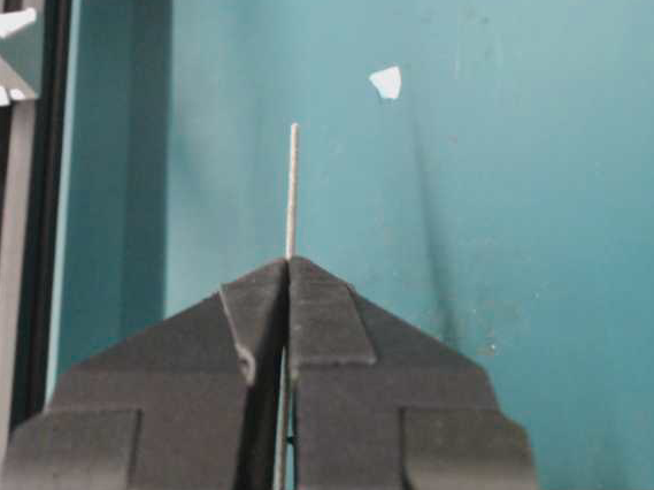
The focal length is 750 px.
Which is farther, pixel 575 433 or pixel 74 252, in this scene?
pixel 74 252

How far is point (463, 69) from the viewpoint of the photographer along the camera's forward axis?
0.804 feet

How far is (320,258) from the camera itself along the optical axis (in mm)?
230

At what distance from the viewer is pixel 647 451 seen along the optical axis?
0.207m

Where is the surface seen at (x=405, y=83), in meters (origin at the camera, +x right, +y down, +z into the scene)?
(0.025, -0.053, 0.245)

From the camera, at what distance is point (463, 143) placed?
238 millimetres

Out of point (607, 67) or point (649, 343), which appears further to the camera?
point (607, 67)

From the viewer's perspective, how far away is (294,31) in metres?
0.254

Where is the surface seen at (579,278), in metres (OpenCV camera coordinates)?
(0.075, 0.010, 0.222)

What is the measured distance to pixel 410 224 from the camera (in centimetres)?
23.1

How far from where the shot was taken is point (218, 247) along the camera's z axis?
23.4cm

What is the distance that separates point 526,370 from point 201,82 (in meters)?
0.140

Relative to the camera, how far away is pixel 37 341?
0.203 m

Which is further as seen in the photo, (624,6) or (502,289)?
(624,6)

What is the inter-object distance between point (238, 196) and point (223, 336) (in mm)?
145

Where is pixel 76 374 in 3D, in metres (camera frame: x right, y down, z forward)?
(-0.027, 0.014, 0.081)

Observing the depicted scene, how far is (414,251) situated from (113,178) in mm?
101

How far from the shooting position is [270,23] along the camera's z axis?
25.6cm

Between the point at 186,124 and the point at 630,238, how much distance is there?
144mm

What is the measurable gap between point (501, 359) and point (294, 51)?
4.76 inches

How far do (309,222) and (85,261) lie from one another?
0.073 metres
